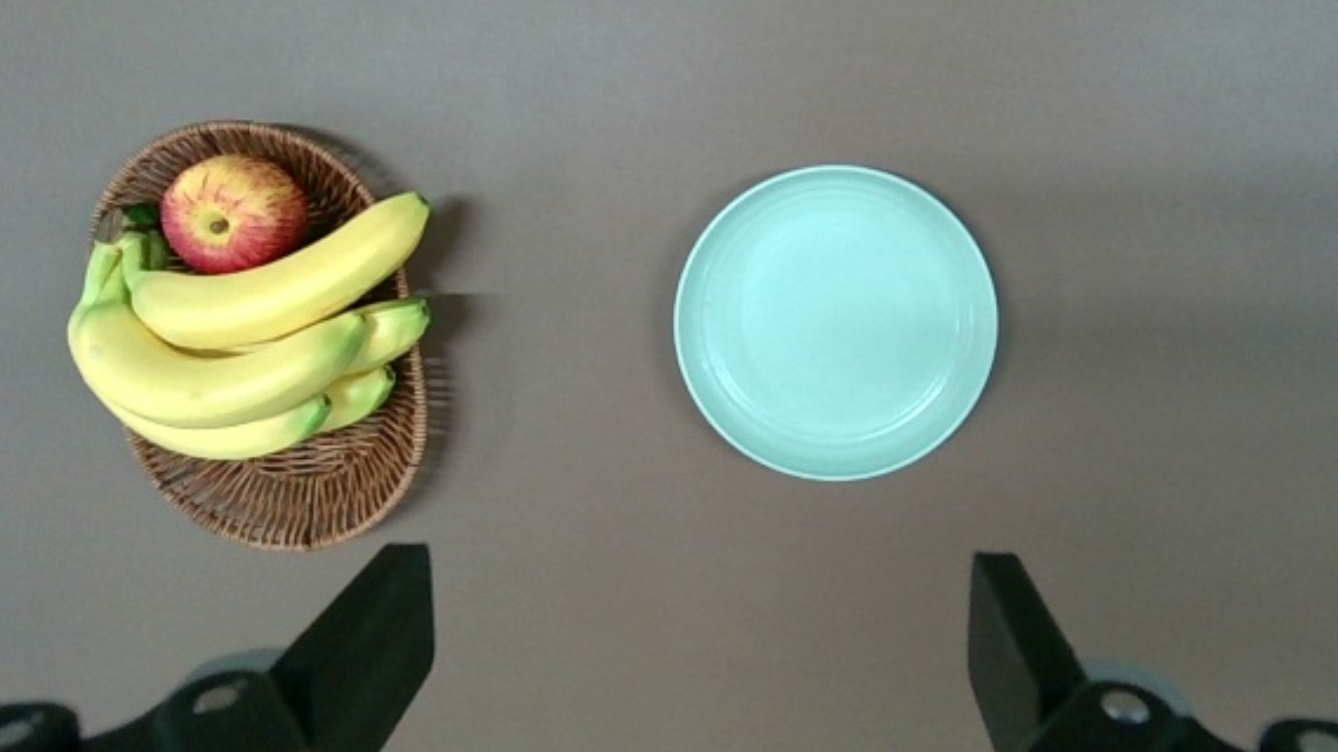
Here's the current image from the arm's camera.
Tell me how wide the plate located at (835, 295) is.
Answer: 19.9 centimetres
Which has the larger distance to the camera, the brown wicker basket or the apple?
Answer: the brown wicker basket
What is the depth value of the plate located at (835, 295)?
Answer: 58.0 centimetres
